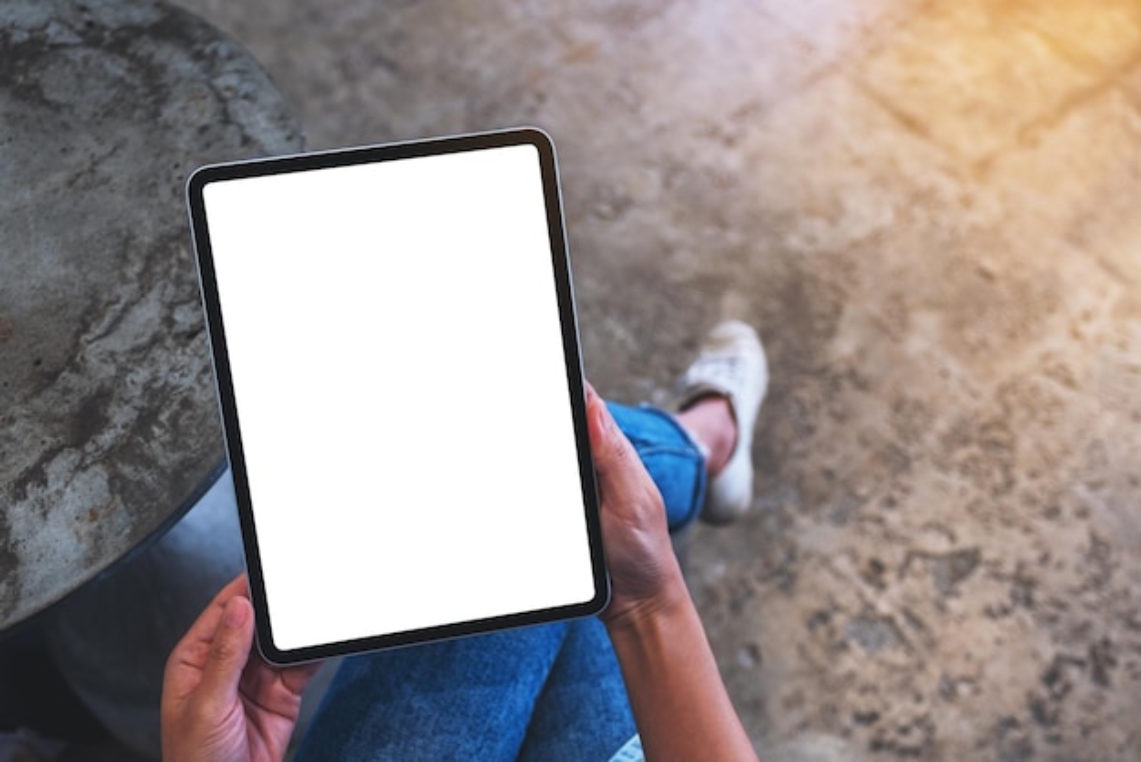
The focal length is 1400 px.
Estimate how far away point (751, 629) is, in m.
1.026
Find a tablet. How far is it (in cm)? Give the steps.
Location: (400, 392)
Edges: (363, 148), (436, 637)
Apparent size = sqrt((436 - 363)^2 + (637 - 148)^2) = 494 px
True size ≈ 24.3 cm
Depth = focal length * true size / apparent size = 1400 * 24.3 / 494 = 68.9 cm
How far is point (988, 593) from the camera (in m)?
1.028
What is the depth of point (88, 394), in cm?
74.1
